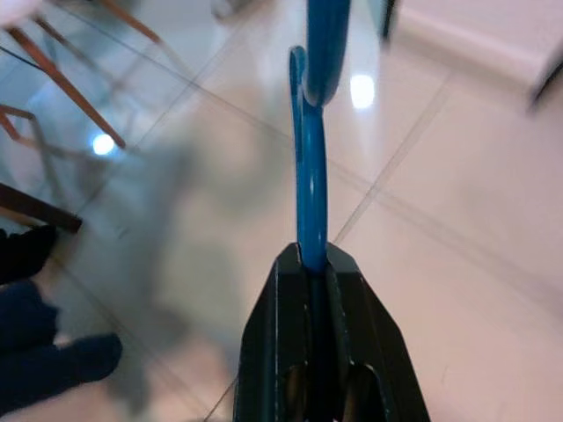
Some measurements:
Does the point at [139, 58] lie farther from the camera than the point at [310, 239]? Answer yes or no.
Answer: yes
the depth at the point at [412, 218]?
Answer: 78.0 centimetres
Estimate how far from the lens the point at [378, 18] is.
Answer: 96.3 centimetres
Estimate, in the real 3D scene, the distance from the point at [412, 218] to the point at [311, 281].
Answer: 74.9 centimetres
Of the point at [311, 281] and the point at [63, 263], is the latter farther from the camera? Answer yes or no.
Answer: yes
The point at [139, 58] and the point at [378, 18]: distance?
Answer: 69.9 centimetres
